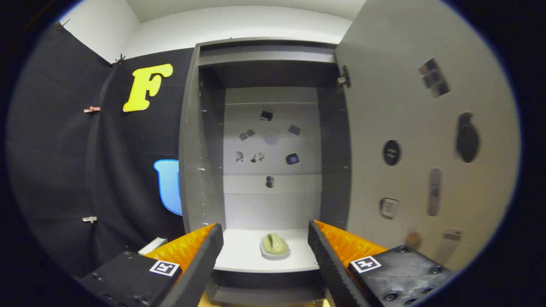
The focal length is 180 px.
how far between the cabinet seen at (x=196, y=154) and the spot at (x=272, y=188)
Use cm.
about 32.5cm

Determine whether the cabinet seen at (x=196, y=154) is positioned farther from the camera than the spot at (x=272, y=188). (yes/no)
no

Quick one: depth of the spot at (x=304, y=134) in cm?
about 64.5cm

please estimate depth for the spot at (x=332, y=191)
Use cm.
about 51.0cm

please estimate depth for the spot at (x=125, y=136)
Use cm.
about 68.2cm

Calculate the distance from the spot at (x=333, y=126) to the spot at (x=346, y=63). Use cm.
about 22.1cm

Tell me whether the spot at (x=333, y=126) is closer to the camera than the spot at (x=346, y=63). (yes/no)
no

